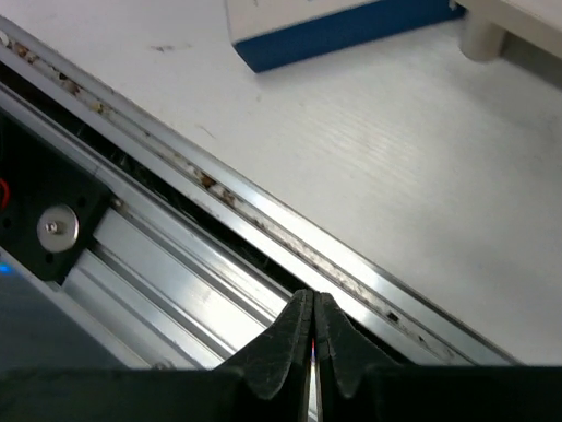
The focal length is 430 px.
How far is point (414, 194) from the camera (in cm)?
21.8
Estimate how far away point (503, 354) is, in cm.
20.4
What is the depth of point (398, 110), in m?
0.223
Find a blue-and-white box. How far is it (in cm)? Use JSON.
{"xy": [284, 21], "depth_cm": 20.8}
